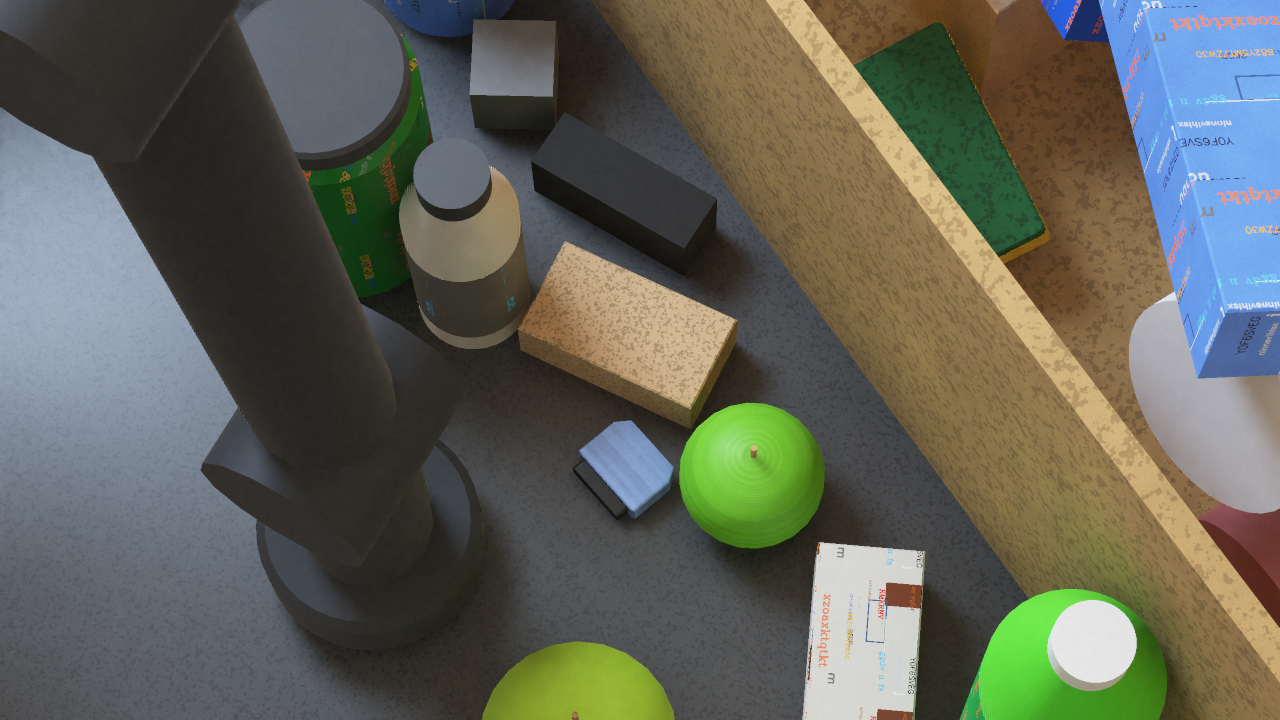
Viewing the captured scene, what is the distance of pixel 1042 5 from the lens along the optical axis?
4.241 ft

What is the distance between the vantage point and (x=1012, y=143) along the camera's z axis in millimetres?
1346

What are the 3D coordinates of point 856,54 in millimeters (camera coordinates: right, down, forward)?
(96, -135, 1361)

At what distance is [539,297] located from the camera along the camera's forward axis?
129.8 cm

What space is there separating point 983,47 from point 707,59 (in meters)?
0.130

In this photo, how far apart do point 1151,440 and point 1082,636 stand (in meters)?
0.230

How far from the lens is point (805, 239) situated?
4.184 feet

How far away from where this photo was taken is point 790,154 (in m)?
1.221

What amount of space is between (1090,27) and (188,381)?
1.341 feet

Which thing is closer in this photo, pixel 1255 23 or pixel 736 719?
pixel 1255 23

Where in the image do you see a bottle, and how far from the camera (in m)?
(464,246), 1.221 m

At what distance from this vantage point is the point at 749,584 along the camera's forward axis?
50.61 inches

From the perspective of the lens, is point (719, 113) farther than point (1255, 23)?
Yes

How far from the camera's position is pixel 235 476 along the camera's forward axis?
3.656 feet

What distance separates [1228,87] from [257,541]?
1.428ft

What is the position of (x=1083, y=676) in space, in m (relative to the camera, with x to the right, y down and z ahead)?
(0.156, 0.111, 1.083)

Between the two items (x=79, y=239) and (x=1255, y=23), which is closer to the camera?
(x=1255, y=23)

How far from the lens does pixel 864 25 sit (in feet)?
4.481
